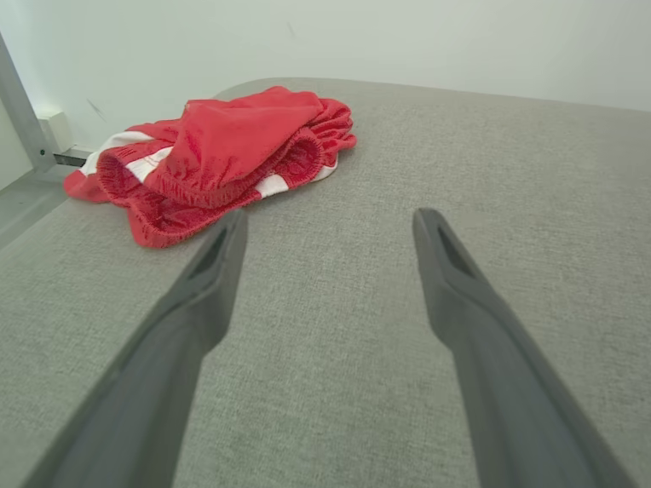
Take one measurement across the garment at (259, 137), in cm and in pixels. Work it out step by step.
Real span ~ 18.9 cm
Edge pixels: (113, 203), (340, 102)
Span in the image = sqrt((340 - 113)**2 + (203 - 102)**2) = 248 px
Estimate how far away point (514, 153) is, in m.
0.33
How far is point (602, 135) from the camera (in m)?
0.35
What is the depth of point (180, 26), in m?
0.72
